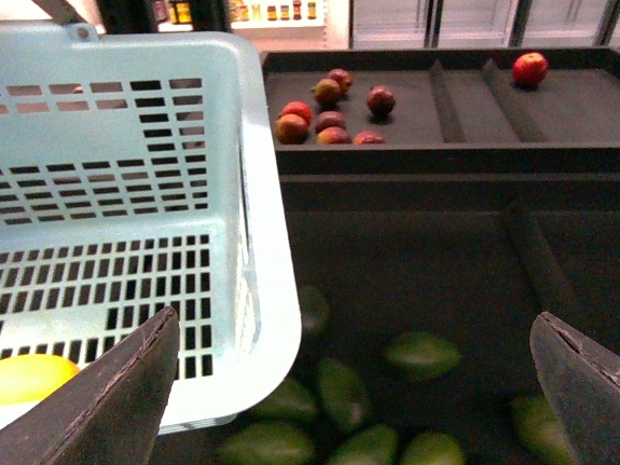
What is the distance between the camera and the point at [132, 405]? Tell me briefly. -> Looks like 8.0 centimetres.
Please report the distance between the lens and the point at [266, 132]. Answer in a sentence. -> Its depth is about 27.0 centimetres.
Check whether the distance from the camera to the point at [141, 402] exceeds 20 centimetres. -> No
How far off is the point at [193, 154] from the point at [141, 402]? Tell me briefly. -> approx 33.3 centimetres
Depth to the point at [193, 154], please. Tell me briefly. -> About 39.1 centimetres from the camera.
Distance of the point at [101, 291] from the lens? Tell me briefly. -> Looks like 40.8 centimetres.
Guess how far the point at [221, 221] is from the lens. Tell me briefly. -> Maybe 44.5 centimetres.
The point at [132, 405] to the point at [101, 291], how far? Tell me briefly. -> Around 36.7 centimetres, point to point.
